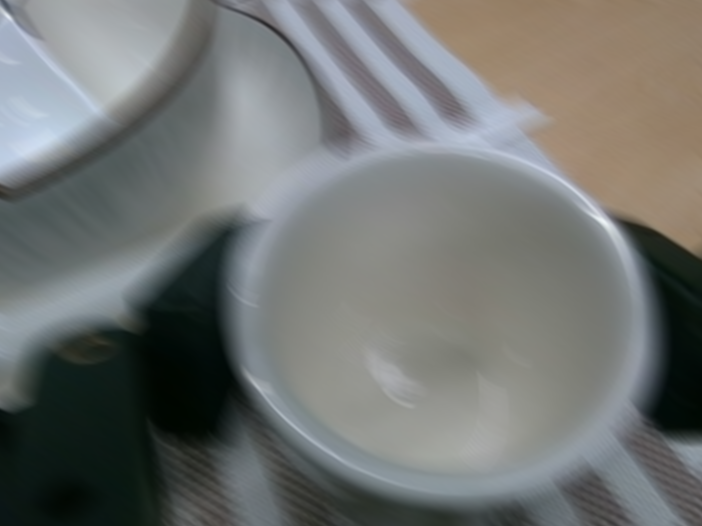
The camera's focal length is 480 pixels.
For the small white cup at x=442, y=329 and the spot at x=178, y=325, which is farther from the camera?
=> the small white cup at x=442, y=329
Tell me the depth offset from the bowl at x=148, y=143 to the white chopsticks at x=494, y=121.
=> 0.038 meters
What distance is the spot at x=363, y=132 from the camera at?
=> 0.194 meters
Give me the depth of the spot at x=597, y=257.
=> 0.084 meters
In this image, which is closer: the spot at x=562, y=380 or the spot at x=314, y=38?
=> the spot at x=562, y=380
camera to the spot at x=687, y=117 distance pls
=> 0.189 meters
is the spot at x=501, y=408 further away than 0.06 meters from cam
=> yes
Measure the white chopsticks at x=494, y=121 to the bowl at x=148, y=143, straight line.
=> 0.097 meters
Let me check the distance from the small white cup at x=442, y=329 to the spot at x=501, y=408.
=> 0.025 meters
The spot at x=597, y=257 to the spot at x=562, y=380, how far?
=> 0.025 meters
